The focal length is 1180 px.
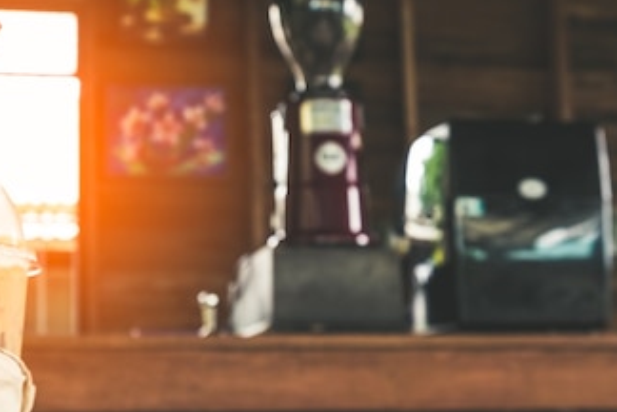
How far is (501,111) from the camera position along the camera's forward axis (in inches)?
228

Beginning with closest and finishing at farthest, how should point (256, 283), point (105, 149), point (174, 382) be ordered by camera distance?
point (174, 382)
point (256, 283)
point (105, 149)

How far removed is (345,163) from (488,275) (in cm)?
37

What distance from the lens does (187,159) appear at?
535 cm

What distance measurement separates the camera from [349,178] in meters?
2.26

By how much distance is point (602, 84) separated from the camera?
5932mm

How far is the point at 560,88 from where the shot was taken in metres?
5.76

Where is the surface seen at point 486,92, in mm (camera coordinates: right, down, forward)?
(853, -546, 5777)

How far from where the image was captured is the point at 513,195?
7.98 feet

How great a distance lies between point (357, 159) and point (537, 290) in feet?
1.48

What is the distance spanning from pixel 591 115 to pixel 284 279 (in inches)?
159

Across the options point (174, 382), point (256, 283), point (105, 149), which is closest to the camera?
point (174, 382)

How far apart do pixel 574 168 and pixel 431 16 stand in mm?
3411

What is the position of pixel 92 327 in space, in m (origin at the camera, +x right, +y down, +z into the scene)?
(-0.96, 0.54, 5.14)

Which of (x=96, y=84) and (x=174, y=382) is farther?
(x=96, y=84)

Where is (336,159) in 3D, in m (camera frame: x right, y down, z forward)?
(0.05, -0.09, 2.26)

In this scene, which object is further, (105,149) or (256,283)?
(105,149)

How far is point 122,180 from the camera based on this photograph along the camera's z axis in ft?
17.4

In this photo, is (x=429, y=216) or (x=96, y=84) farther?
(x=96, y=84)

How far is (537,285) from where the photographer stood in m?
2.38

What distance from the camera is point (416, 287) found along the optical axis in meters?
2.68

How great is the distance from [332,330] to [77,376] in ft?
1.66

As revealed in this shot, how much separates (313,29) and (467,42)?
3.61 metres
